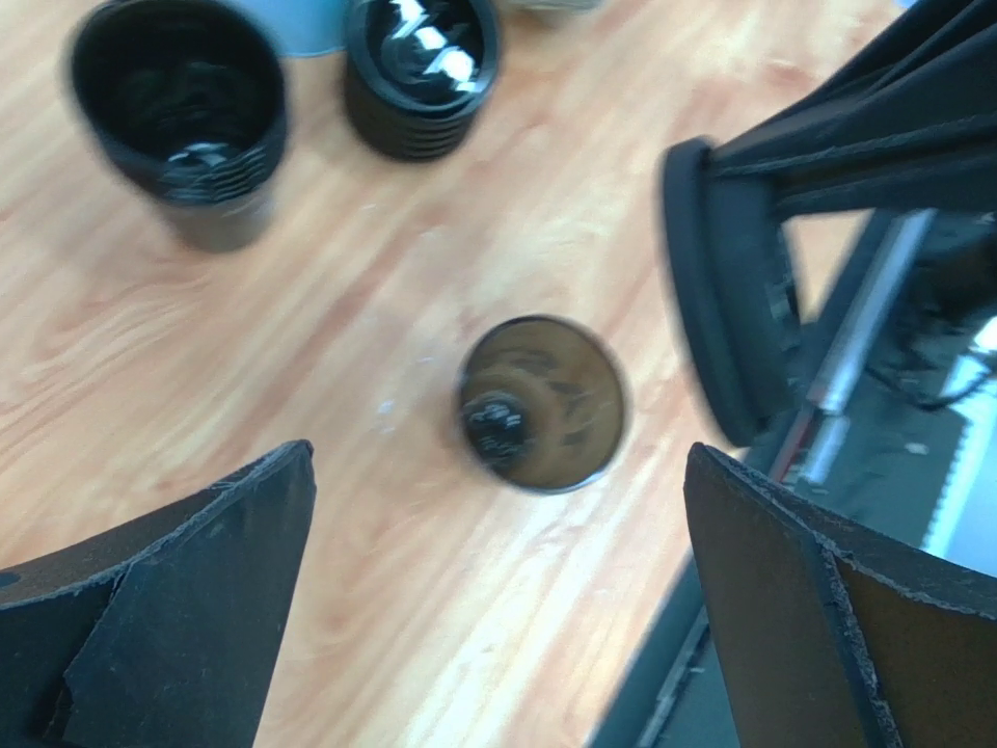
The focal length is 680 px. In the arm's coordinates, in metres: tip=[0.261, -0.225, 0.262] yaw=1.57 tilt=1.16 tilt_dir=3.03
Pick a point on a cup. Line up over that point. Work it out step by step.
Cup: pixel (176, 74)
Spot straight below the gripper: (395, 527)
Gap right in the picture ≈ -0.127 m
Gap up in the picture ≈ 0.209 m
Picture right, in the arm's axes = (cos(yaw), sin(yaw)) = (cos(1.57), sin(1.57)) = (0.001, 1.000)
Picture up, in the arm's axes = (-sin(yaw), cos(yaw)) = (-1.000, 0.001)
Move = gap right · picture right + gap up · picture up = -0.127 · (0.001, 1.000) + 0.209 · (-1.000, 0.001) = (-0.209, -0.127) m
Goal = tip + move = (0.261, -0.225) + (-0.209, -0.127) = (0.052, -0.352) m
Distance to move = √((-0.209)² + (-0.127)²) = 0.245 m
Already lined up (within 0.02 m)? 0.245 ≥ 0.02, so no
